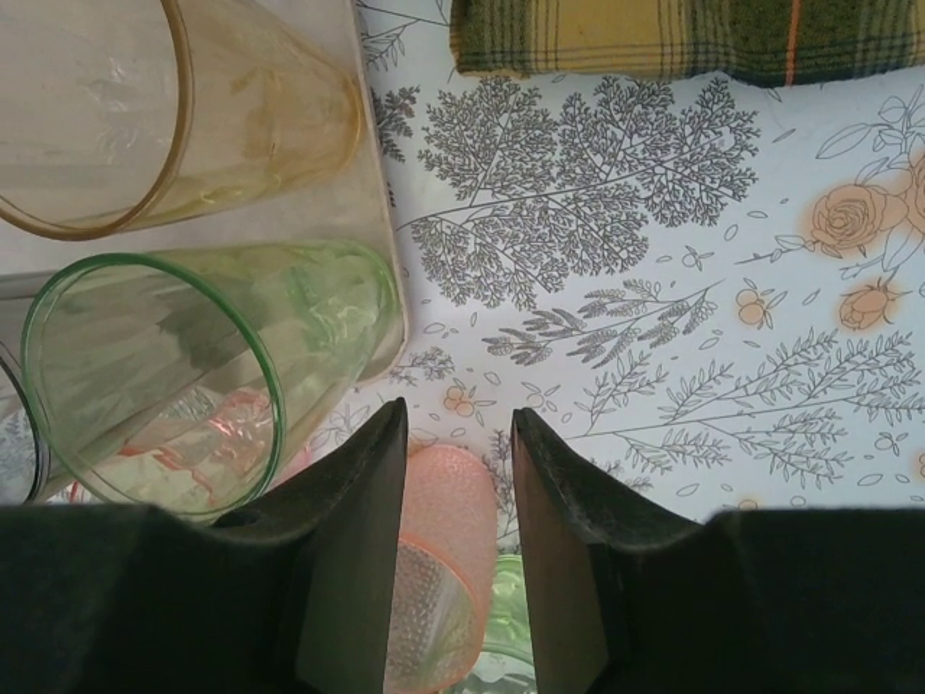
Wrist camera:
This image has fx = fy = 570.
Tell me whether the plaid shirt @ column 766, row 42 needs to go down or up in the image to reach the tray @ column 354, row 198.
Down.
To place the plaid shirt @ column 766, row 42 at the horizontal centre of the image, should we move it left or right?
Left.
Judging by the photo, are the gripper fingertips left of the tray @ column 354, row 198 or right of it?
Right.
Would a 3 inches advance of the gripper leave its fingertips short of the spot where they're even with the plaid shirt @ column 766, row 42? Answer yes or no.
Yes.
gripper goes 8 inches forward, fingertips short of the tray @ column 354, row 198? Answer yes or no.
No.
